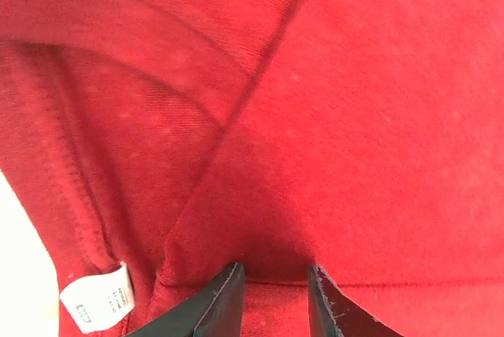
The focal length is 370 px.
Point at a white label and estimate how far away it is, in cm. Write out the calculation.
Position in the image: (97, 300)
Endpoints: (69, 311), (131, 291)
Apparent size = √((131 - 69)² + (311 - 291)²) = 65 px
Physical size ≈ 2.2 cm
Distance from the camera = focal length × physical size / apparent size = 370 × 2.2 / 65 = 12.5 cm
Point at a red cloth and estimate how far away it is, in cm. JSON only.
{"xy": [387, 133], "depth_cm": 12.9}
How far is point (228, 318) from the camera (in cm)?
10.9
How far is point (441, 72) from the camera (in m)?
0.123
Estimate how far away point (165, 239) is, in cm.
13.0
